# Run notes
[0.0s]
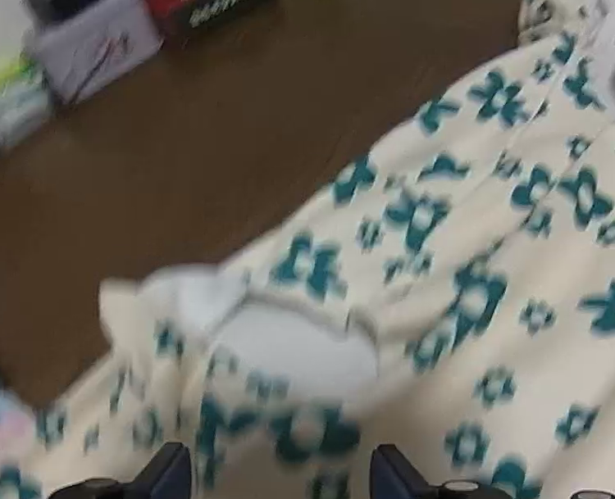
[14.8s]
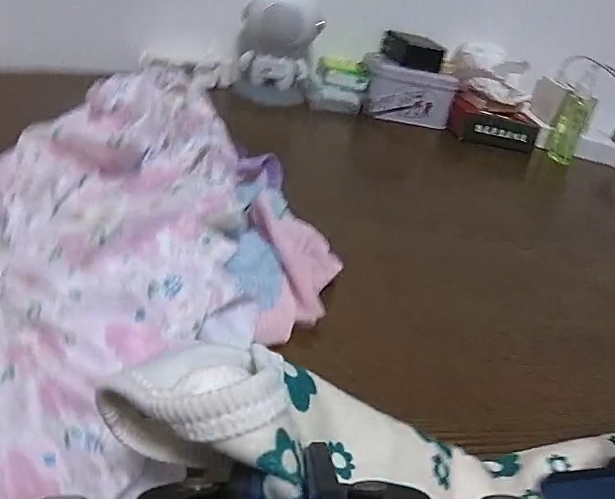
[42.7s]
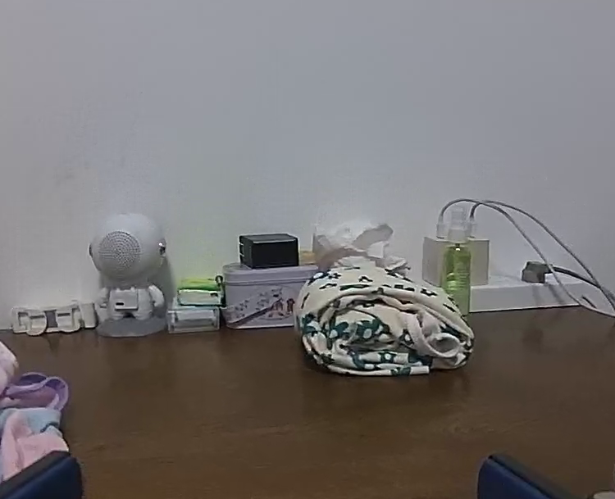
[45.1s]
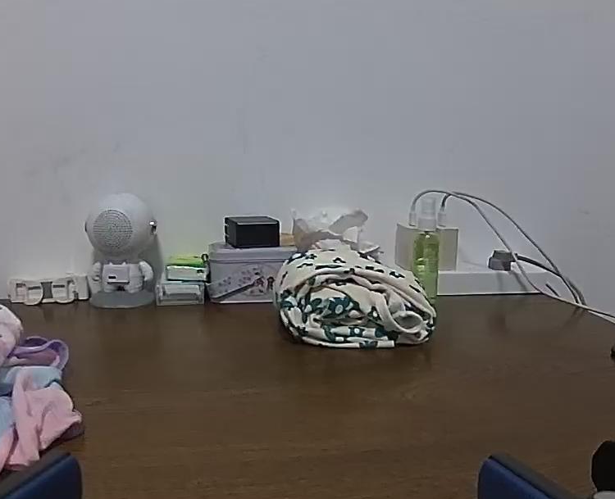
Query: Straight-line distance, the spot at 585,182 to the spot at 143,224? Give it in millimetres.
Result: Around 608 millimetres.
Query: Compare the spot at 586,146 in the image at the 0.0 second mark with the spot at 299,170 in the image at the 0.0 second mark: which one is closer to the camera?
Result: The spot at 586,146 in the image at the 0.0 second mark is the nearer one.
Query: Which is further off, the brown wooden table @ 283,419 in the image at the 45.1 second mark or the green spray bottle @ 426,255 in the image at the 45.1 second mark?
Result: That would be the green spray bottle.
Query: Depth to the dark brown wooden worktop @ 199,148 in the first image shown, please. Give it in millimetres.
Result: It's 341 millimetres away.
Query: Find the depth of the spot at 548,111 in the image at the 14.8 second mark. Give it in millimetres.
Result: Around 714 millimetres.
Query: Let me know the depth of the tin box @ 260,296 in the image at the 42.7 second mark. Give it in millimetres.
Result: 651 millimetres from the camera.
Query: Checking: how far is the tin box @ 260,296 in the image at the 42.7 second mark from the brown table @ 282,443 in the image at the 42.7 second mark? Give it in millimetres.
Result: It's about 289 millimetres.
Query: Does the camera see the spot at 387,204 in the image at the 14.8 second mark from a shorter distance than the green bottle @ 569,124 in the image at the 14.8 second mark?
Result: Yes.
